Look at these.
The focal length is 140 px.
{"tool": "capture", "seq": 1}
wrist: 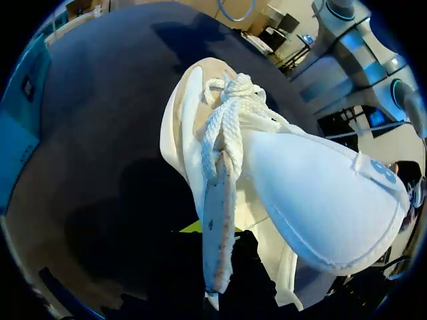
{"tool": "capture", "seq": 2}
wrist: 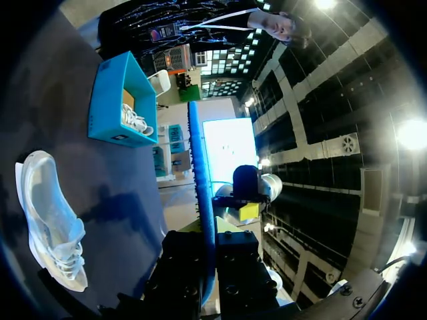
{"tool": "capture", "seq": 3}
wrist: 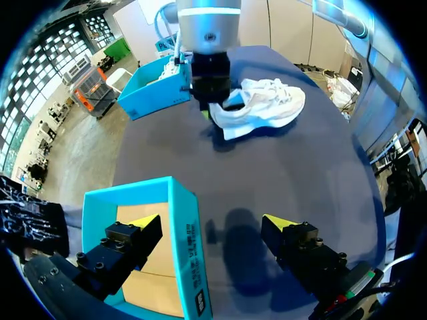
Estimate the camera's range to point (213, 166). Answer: 15.4 inches
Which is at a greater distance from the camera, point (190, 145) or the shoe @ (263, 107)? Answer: Point (190, 145)
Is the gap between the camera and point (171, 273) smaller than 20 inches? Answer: Yes
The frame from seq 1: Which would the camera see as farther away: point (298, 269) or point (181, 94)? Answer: Point (298, 269)
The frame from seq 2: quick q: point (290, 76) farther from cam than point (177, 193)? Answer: Yes
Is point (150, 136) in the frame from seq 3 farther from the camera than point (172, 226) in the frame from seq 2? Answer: No
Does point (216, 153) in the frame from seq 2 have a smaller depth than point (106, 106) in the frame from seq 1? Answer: No
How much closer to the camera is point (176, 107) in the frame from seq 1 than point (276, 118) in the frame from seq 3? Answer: 8.9 inches
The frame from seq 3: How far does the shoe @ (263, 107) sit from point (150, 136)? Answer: 16.2 inches
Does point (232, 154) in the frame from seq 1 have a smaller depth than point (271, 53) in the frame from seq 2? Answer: Yes
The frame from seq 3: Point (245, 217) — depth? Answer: 12.3 inches
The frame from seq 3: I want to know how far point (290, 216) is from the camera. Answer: 11.3 inches
